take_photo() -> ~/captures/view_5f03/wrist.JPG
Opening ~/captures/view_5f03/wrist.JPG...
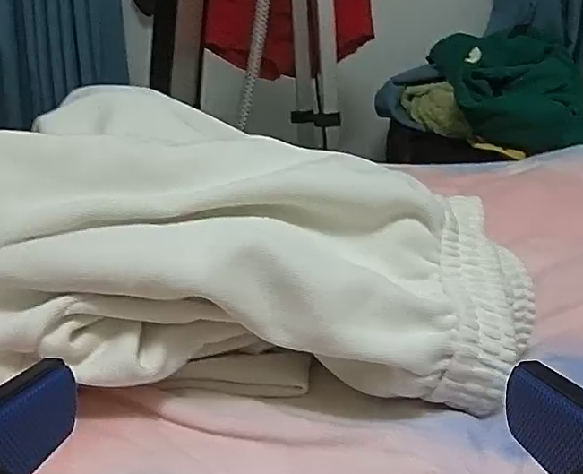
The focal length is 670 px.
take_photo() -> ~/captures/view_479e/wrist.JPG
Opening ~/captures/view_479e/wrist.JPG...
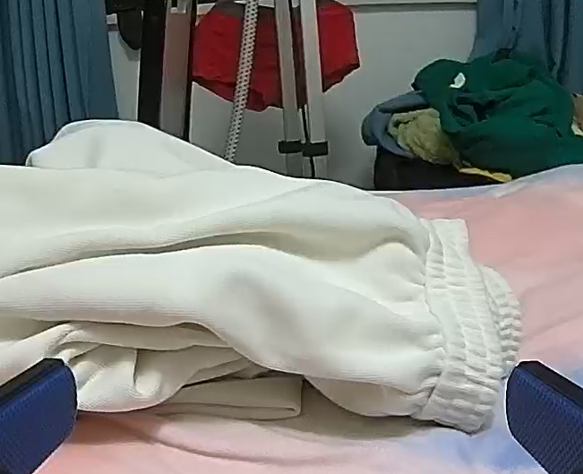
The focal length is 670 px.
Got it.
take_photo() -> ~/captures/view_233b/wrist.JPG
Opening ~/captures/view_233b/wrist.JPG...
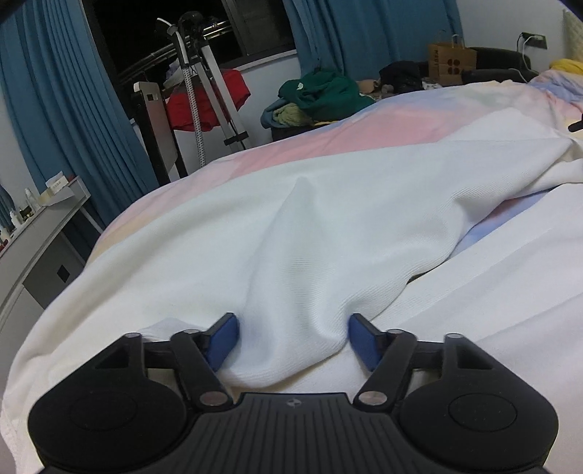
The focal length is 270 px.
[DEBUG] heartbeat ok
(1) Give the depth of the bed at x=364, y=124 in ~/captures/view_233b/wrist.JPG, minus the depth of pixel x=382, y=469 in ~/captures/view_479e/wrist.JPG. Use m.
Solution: 0.076m
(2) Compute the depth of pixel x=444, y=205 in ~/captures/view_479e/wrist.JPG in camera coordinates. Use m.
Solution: 0.759m
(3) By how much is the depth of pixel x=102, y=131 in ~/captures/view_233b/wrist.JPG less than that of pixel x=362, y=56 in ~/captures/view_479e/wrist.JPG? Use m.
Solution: 0.693m
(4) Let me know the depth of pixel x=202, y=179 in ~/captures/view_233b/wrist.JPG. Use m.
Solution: 0.404m
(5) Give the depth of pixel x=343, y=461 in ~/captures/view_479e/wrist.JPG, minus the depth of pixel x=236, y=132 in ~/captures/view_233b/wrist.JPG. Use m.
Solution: -0.629m
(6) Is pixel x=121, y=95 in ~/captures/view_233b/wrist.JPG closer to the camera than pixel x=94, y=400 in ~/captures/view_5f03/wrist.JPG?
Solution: No
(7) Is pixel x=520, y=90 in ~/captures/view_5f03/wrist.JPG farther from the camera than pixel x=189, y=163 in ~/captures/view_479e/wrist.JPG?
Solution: Yes
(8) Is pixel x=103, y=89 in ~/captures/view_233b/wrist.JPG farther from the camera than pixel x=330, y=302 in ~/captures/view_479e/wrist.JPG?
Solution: Yes
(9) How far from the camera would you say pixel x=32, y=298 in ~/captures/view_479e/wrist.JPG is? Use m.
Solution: 0.359m
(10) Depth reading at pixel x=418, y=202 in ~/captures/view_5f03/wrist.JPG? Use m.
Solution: 0.423m
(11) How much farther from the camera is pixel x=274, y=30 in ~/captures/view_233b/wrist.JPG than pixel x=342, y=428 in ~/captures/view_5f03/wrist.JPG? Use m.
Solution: 0.962m
